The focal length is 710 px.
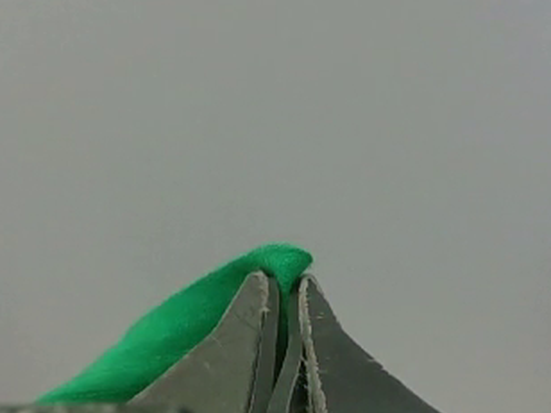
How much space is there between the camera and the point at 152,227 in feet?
2.680

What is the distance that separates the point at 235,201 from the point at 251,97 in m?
0.118

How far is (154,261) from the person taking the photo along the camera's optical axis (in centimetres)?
83.0

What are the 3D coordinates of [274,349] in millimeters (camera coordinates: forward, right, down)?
(99, 0, 20)

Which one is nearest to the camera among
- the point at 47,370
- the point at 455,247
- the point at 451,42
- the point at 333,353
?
the point at 333,353

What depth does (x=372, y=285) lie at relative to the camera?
2.587 ft

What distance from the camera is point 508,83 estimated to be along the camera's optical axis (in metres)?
0.694

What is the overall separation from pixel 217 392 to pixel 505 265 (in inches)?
28.23

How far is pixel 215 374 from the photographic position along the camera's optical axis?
89mm

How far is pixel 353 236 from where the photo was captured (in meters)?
0.775

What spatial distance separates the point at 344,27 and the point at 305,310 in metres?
0.626

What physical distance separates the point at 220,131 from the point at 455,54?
25.8 centimetres

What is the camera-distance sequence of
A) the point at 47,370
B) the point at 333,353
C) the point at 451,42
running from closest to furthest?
the point at 333,353 < the point at 451,42 < the point at 47,370

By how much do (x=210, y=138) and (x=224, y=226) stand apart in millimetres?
101

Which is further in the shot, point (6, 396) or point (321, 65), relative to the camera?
point (6, 396)

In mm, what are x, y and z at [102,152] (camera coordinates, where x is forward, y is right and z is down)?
(799, -195, -61)

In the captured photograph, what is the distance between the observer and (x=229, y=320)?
0.369ft

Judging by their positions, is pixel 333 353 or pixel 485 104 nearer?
pixel 333 353

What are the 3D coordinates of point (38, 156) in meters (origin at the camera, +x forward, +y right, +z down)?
(0.816, -0.273, -0.058)

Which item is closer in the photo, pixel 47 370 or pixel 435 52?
pixel 435 52

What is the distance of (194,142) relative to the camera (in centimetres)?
77.5

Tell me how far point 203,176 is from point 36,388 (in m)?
0.379

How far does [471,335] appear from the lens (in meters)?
0.784
